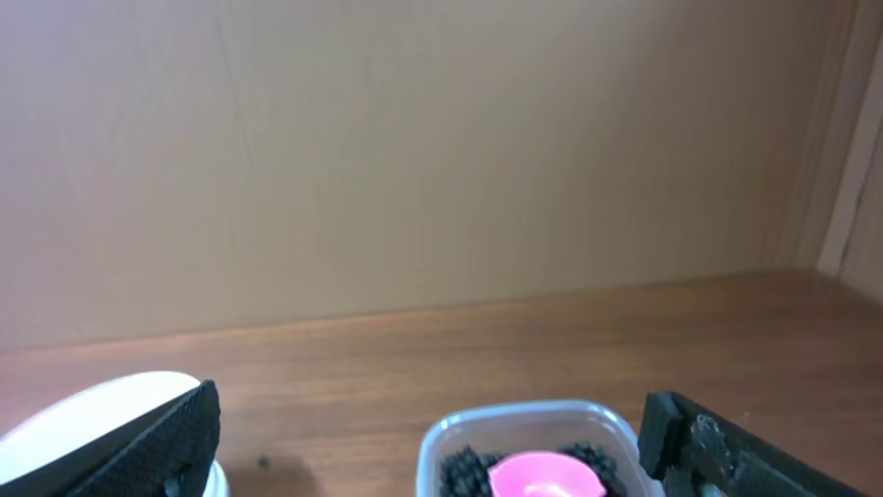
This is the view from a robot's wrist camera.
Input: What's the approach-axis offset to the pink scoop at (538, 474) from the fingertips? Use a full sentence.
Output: Moving straight along its axis, the tool tip reaches the level of the pink scoop at (538, 474) after 15.8 cm.
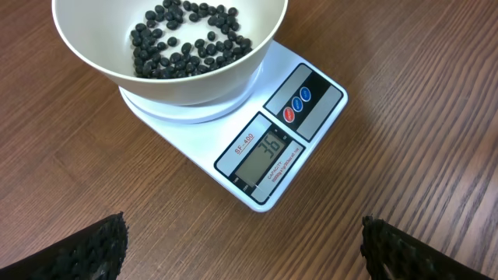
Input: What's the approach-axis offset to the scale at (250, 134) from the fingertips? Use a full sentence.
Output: Moving straight along its axis, the tool tip reaches the level of the scale at (250, 134) after 13.9 cm.
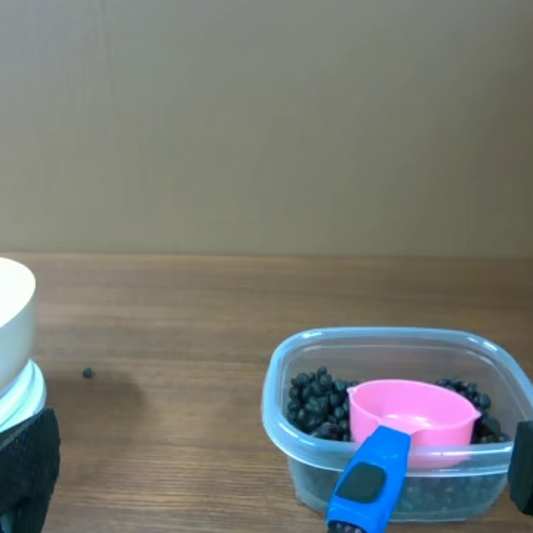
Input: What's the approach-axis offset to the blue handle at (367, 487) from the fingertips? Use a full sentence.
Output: Moving straight along its axis, the tool tip reaches the level of the blue handle at (367, 487) after 6.9 cm.
